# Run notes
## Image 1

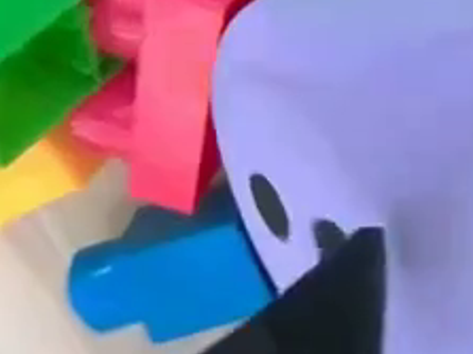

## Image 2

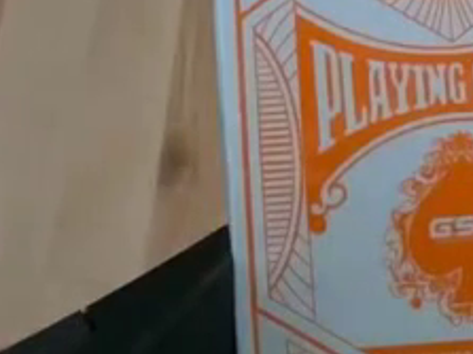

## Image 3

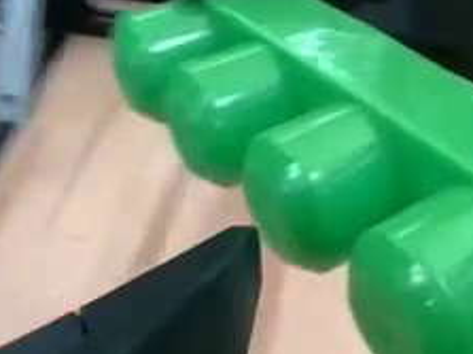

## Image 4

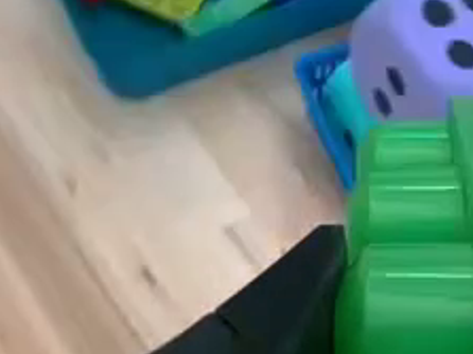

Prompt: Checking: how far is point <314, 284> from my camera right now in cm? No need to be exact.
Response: roughly 8 cm

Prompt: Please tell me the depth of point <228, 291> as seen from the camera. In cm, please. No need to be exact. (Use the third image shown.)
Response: roughly 10 cm

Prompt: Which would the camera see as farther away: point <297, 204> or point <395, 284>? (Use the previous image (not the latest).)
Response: point <297, 204>

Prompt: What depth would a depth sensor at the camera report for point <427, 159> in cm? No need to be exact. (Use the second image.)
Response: roughly 9 cm

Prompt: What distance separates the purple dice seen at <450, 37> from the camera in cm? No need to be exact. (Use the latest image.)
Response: roughly 33 cm

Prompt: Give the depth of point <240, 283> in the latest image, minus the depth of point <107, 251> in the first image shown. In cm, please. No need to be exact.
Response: 24 cm

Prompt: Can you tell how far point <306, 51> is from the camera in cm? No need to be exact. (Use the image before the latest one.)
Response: roughly 13 cm

